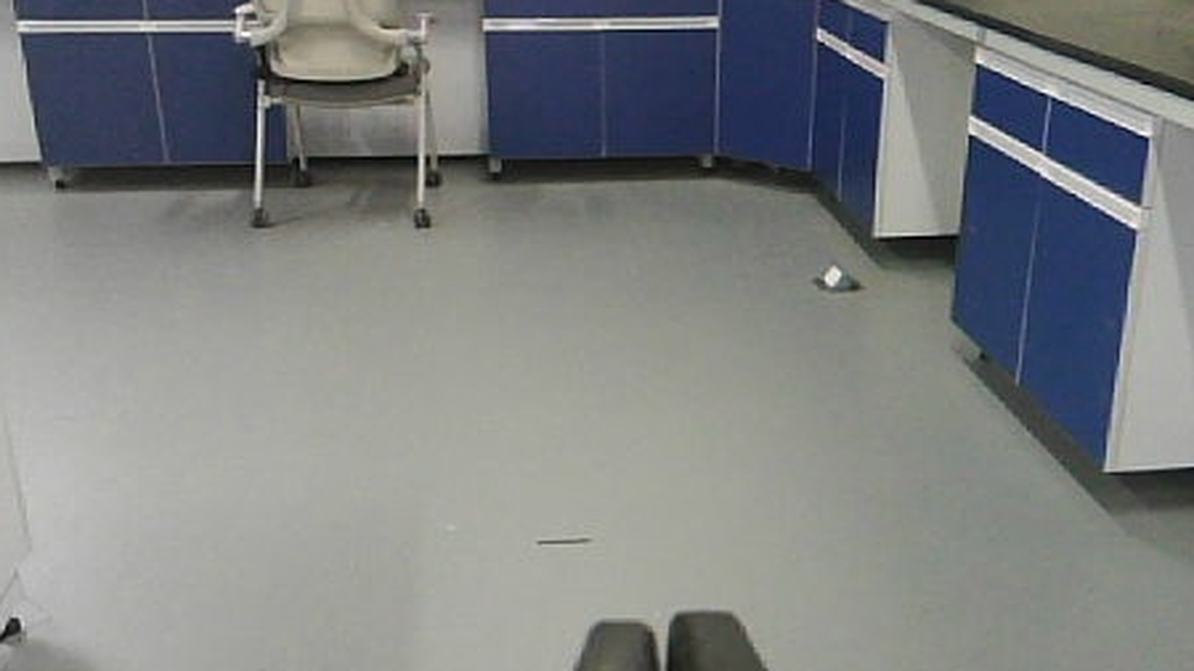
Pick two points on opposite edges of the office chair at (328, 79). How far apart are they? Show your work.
Actual size ≈ 50.2 cm
Endpoints: (256, 85), (428, 73)
Size in pixels = √((428 − 256)² + (85 − 73)²) = 172 px
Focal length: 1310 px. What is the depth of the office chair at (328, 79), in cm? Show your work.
Distance from the camera = focal length × actual size / size in pixels = 1310 × 50.2 / 172 = 382.3 cm
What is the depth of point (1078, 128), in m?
2.27
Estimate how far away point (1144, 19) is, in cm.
252.3
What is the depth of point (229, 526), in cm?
221.8
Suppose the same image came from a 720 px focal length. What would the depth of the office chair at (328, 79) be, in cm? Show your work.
Distance from the camera = focal length × actual size / size in pixels = 720 × 50.2 / 172 = 210.1 cm
